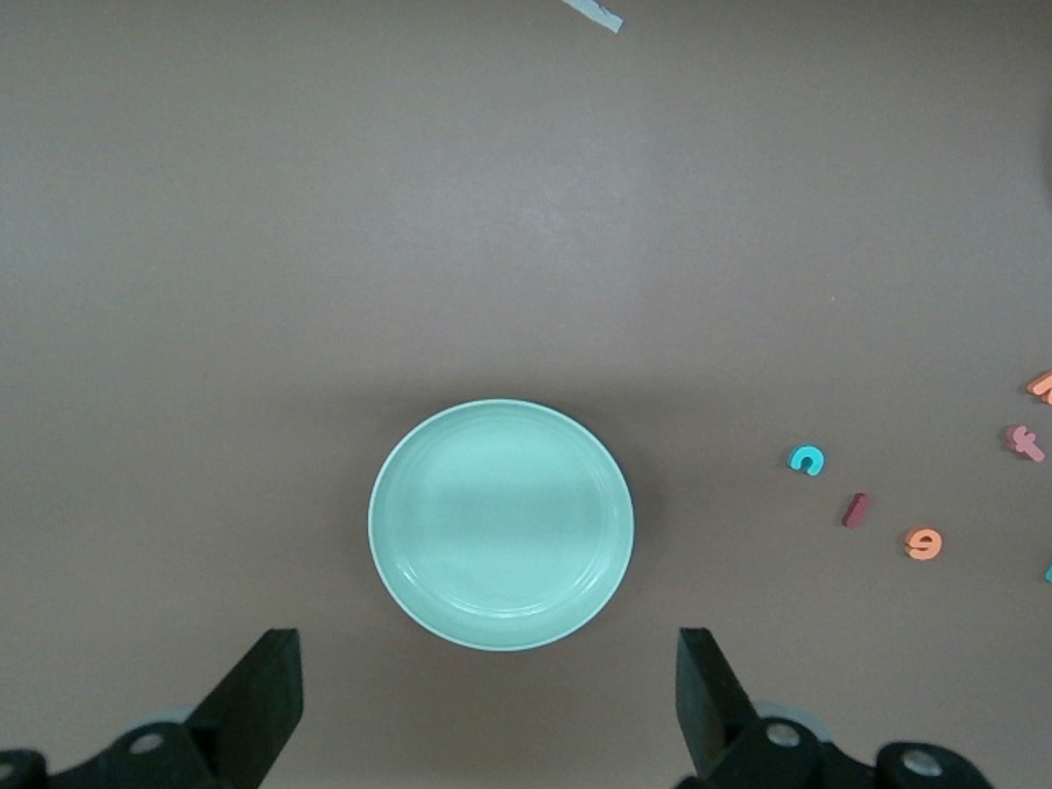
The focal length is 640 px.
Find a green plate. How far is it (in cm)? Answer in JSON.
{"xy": [502, 505], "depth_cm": 49.4}
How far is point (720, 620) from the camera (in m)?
0.514
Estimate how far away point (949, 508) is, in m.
0.498
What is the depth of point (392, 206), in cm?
45.9
